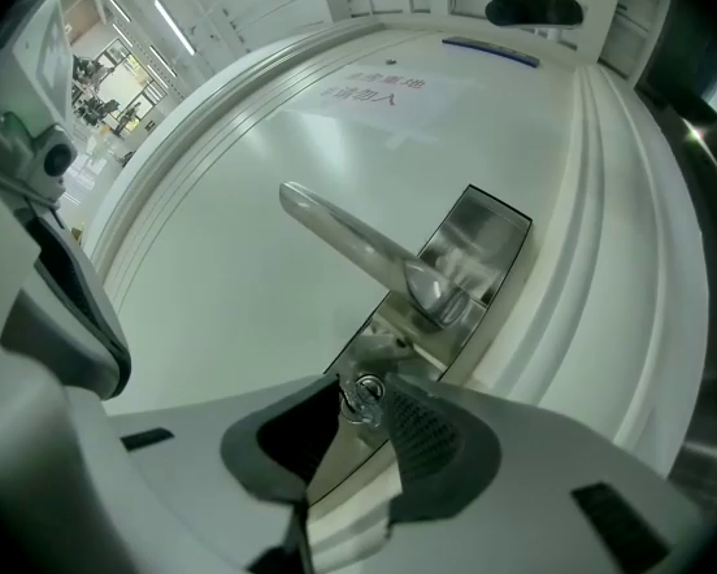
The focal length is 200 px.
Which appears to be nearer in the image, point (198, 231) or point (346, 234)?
point (346, 234)

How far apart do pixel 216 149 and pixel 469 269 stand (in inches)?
20.42

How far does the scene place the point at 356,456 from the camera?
0.375 ft

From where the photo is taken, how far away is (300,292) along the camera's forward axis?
0.569 feet

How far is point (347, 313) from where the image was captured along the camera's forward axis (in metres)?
0.158

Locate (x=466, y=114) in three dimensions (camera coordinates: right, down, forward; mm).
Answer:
(150, -240, 197)

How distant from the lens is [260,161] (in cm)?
25.3

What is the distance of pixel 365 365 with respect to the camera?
0.133m

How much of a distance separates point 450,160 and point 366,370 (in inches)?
8.80

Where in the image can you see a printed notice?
[374,91]

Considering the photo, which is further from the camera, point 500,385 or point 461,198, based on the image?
point 461,198

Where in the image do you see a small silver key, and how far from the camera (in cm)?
[364,399], 12.6 cm

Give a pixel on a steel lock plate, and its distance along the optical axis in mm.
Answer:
(474,252), 140 mm

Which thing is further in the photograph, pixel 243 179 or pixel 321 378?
pixel 243 179

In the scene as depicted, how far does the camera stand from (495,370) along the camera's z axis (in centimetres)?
10.1

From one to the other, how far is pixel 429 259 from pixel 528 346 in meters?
0.091

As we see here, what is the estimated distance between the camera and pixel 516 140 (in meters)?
0.169

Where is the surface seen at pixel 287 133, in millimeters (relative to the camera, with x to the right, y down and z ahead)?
(-118, -252, 262)

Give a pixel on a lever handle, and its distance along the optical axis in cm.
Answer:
[350, 240], 10.6 cm

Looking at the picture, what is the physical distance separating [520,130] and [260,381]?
1.395 ft

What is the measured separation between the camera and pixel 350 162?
207 millimetres
